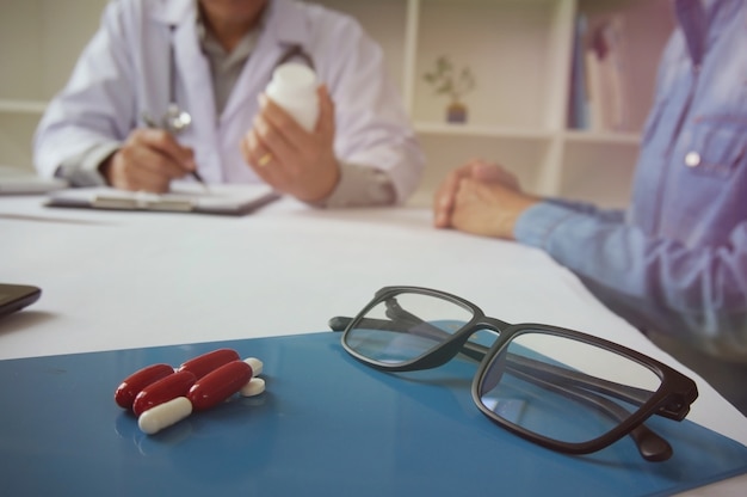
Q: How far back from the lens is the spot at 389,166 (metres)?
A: The spot at 389,166 sits about 0.969 m away.
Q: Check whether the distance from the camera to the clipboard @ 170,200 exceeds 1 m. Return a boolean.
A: False
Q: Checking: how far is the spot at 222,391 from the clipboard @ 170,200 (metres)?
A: I'd say 0.419 m.
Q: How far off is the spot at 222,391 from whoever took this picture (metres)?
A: Its depth is about 0.431 m.
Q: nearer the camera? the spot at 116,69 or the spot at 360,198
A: The closer one is the spot at 360,198.
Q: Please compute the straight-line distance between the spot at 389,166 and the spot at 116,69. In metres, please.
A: Roughly 0.456 m in a straight line.
